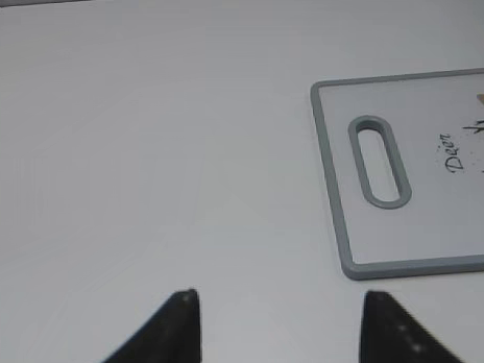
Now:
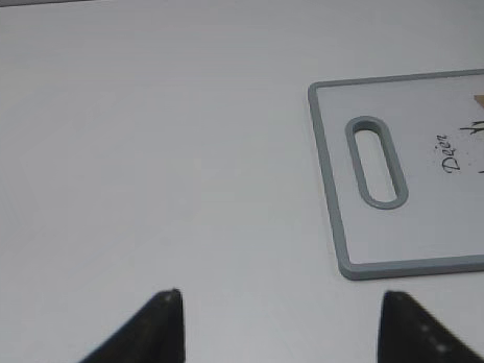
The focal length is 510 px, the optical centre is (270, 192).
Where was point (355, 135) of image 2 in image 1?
[358, 134]
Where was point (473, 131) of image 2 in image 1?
[476, 131]
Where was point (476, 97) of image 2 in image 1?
[479, 96]
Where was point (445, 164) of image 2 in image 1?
[449, 163]
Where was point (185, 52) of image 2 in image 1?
[187, 52]
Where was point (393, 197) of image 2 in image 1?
[396, 197]
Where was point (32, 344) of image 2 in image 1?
[36, 344]
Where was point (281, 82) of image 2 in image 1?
[283, 82]
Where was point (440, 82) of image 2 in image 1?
[443, 82]
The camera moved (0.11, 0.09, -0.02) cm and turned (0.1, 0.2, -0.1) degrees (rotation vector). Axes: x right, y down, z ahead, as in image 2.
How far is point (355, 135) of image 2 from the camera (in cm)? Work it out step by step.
Same point in image 1: (358, 134)
Lens distortion: small
With the camera's turn undone = (358, 134) rotated by (-0.1, -0.2, 0.1) degrees = (356, 135)
Shift in x = 356 − 355 = 1 px, too small to triangulate
Depth ≈ 47.8 cm
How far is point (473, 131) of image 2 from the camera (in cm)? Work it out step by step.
Same point in image 1: (476, 131)
Lens distortion: small
With the camera's turn undone = (476, 131) rotated by (-0.1, -0.2, 0.1) degrees = (474, 132)
Shift in x = 474 − 473 = 1 px, too small to triangulate
Depth ≈ 46.7 cm
